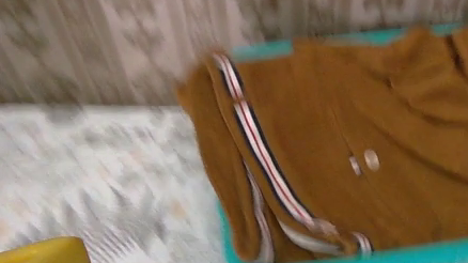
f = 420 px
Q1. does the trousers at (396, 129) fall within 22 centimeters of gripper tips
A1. No.

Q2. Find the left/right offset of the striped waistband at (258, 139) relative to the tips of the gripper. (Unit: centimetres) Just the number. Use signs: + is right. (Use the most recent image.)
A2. -2.8

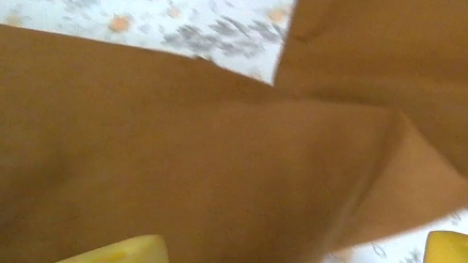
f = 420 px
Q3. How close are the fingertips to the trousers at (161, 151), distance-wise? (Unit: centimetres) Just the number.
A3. 21.7

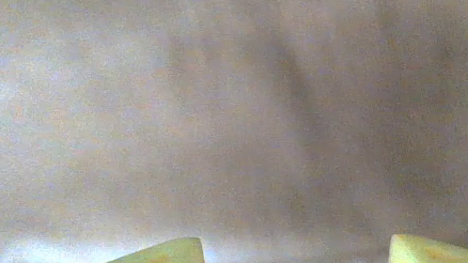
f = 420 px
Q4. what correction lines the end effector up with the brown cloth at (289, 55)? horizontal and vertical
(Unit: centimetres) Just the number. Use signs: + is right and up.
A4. [-0.2, 3.0]

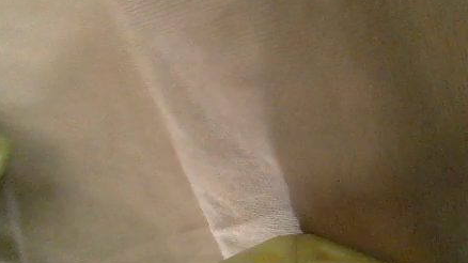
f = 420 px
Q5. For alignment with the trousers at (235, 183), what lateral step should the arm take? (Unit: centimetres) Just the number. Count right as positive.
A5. -1.8

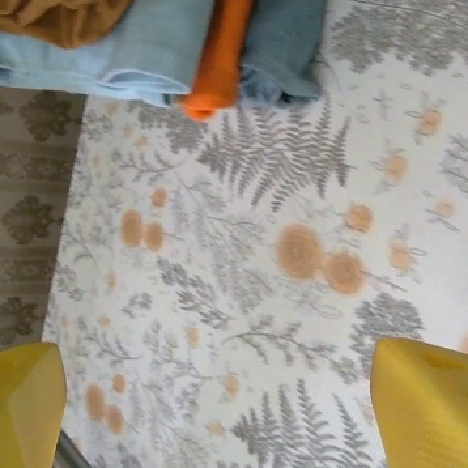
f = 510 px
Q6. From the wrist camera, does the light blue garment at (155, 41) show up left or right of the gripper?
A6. left

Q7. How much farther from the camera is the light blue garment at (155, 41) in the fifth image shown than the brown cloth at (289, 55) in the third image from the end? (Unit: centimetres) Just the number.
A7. 18.9

